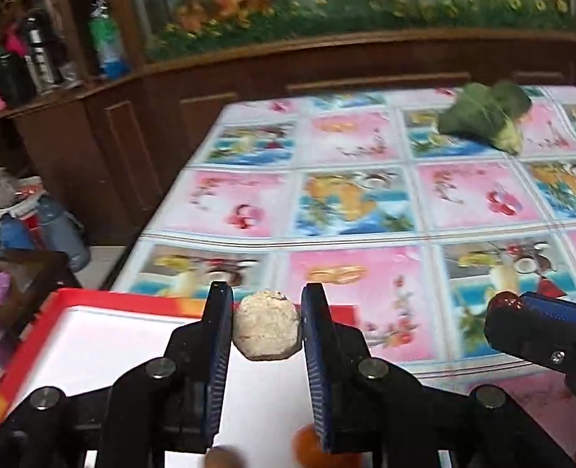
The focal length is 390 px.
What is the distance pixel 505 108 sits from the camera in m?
0.458

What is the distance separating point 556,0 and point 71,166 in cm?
207.1

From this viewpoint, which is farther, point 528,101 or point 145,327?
point 528,101

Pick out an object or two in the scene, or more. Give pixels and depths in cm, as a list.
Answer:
- red-rimmed white tray (119, 346): 29.3 cm
- pale rough longan (267, 323): 11.5 cm
- leafy green vegetable (483, 121): 46.0 cm

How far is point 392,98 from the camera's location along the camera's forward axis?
0.599 m

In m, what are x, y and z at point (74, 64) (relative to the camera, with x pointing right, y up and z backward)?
(-0.888, 0.688, -1.334)

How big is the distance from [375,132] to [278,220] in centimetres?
23.0

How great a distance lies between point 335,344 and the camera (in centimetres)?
9.4

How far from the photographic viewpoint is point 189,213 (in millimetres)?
442

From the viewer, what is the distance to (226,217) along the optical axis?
17.09 inches

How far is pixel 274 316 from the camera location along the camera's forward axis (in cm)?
11.5

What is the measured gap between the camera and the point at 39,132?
4.409 ft

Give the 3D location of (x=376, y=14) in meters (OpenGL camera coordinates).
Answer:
(0.322, 0.754, -1.185)

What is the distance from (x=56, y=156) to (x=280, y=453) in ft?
5.276

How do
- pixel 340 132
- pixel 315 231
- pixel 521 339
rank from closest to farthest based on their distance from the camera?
pixel 521 339 < pixel 315 231 < pixel 340 132

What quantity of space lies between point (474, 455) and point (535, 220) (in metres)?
0.371

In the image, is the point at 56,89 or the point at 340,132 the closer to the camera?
the point at 340,132

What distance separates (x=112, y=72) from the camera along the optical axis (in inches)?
50.63
